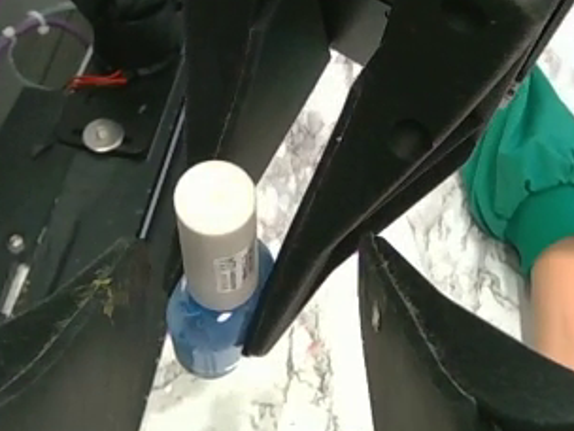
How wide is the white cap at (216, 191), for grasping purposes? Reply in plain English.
1.4 cm or so.
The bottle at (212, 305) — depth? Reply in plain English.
I'd estimate 16.4 cm.
